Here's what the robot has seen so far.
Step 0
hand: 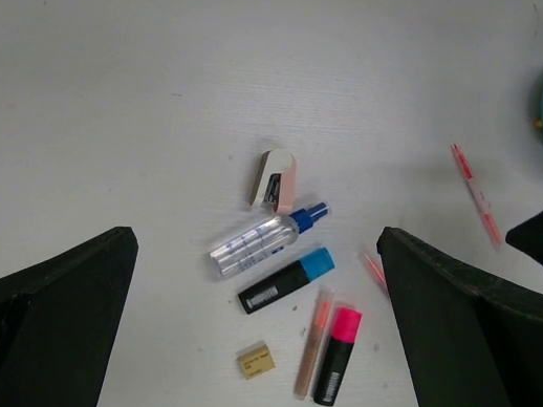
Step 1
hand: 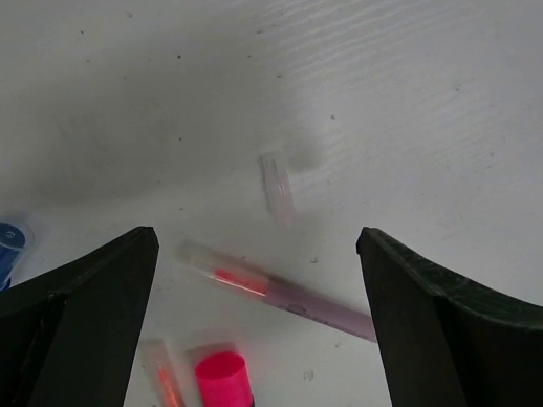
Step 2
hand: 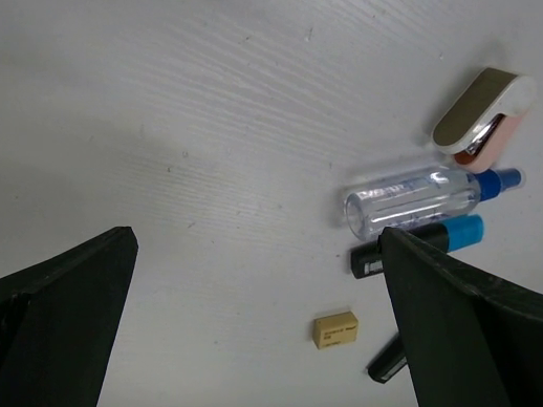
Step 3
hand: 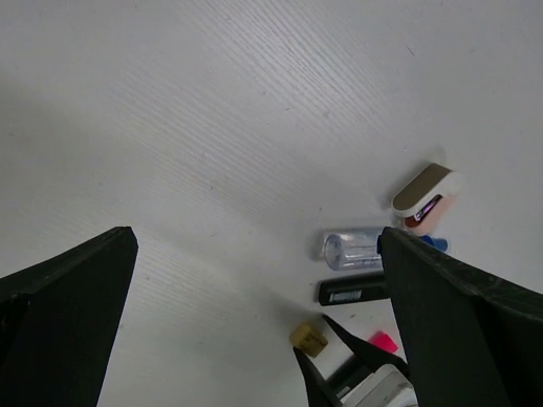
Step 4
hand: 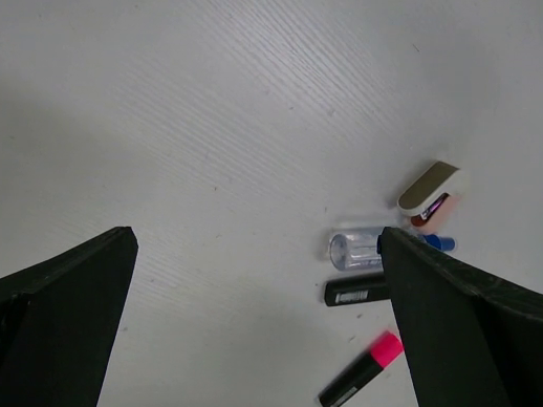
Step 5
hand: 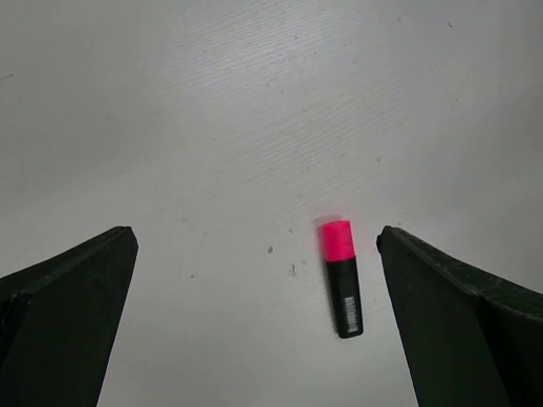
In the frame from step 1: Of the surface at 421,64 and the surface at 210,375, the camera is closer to the surface at 421,64.
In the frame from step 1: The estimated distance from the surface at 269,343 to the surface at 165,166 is 11.5 cm.
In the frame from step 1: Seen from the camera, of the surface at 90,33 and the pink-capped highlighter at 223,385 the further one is the pink-capped highlighter at 223,385.
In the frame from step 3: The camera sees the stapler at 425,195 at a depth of 35.5 cm.
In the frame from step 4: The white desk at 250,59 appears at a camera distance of 27.3 cm.
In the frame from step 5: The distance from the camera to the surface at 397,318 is 13.4 cm.
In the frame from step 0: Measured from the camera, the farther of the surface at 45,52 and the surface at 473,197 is the surface at 473,197.
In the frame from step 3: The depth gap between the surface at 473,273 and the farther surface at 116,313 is 3.7 cm.
